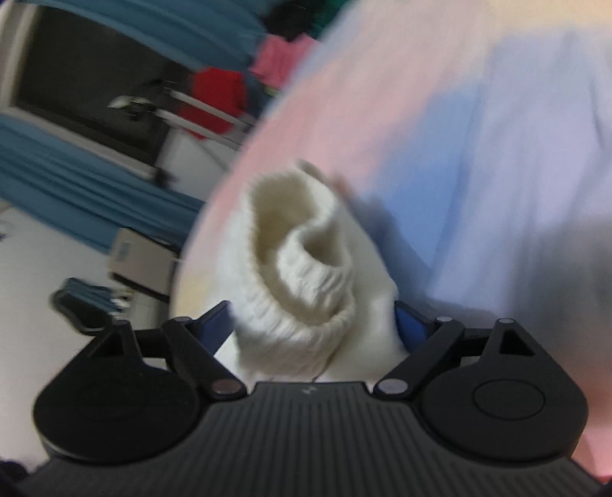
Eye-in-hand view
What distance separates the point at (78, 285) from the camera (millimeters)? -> 1626
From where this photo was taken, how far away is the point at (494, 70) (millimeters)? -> 150
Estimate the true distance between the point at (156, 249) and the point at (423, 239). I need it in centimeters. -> 165.0
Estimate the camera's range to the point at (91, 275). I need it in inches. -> 70.6
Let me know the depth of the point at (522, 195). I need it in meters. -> 0.120
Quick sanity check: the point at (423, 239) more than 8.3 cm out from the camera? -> Yes.
